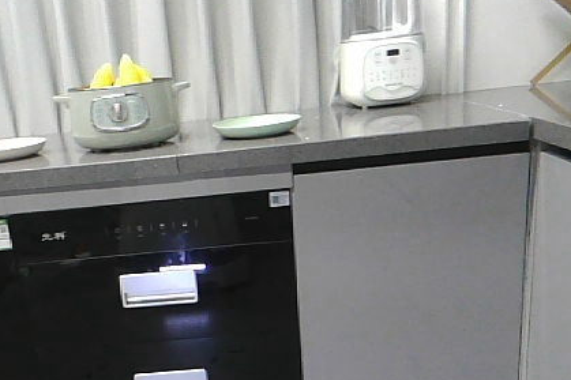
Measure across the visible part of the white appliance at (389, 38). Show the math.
Physical span: about 18.7 cm
Opposite edges: (345, 38), (423, 38)
Apparent span = 423 - 345 = 78 px
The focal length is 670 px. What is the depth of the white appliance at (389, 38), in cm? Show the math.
Depth = focal length * physical span / apparent span = 670 * 18.7 / 78 = 160.6 cm
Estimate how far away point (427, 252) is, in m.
1.388
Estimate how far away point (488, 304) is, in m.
1.423
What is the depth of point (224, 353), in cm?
148.7
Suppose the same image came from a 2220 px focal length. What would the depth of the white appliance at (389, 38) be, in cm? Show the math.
Depth = focal length * physical span / apparent span = 2220 * 18.7 / 78 = 532.2 cm
